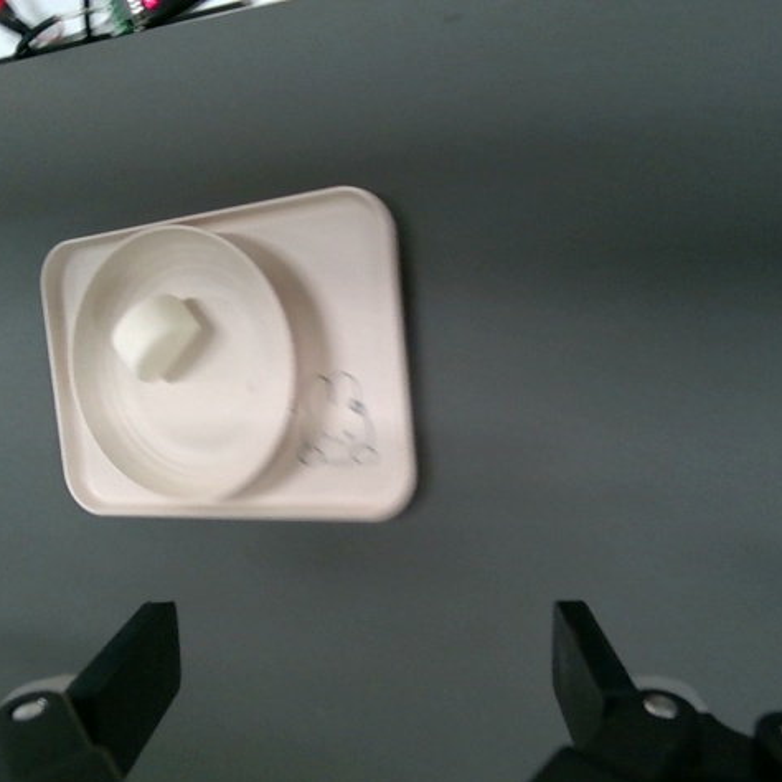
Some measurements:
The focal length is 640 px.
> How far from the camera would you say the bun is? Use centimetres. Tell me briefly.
47.0 cm from the camera.
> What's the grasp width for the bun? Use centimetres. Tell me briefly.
Looks like 6.2 cm.
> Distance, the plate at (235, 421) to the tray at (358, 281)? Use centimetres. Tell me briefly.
Looks like 14.2 cm.
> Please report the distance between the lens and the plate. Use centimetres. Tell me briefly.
47.4 cm, roughly.
